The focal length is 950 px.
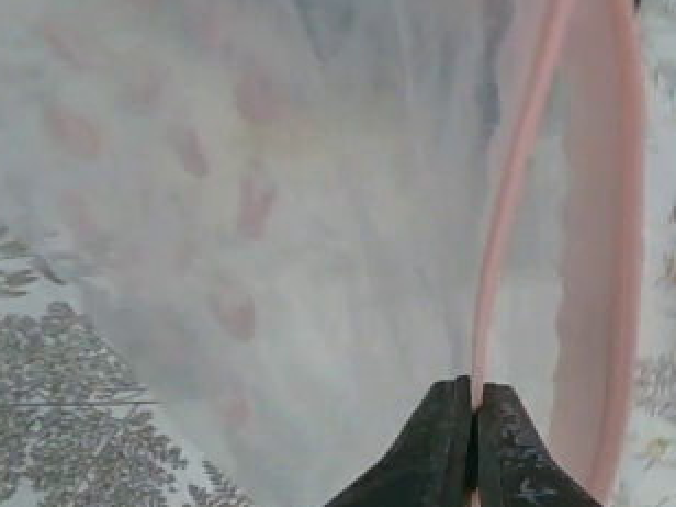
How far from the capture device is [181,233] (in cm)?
44.7

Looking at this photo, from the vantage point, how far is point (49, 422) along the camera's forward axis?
420mm

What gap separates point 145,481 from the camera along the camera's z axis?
417mm

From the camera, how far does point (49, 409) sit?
1.382 feet

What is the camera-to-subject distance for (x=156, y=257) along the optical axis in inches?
17.46

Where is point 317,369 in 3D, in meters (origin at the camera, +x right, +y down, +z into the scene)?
(-0.008, 0.053, 0.436)

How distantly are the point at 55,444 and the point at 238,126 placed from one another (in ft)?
0.536

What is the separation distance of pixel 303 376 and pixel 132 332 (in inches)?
3.04

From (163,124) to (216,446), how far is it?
152 millimetres

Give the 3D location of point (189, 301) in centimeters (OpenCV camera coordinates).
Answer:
(-6.4, 2.2, 43.9)

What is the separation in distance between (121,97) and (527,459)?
1.269 ft

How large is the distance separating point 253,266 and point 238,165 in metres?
0.049

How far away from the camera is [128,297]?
0.437 m

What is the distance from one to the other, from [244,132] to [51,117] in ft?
0.282

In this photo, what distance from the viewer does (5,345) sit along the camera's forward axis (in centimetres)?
42.7

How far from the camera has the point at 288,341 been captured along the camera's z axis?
0.438 m

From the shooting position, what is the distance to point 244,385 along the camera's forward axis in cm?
43.2

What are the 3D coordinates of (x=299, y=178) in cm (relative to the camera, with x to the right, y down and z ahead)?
(-1.6, -3.5, 45.4)
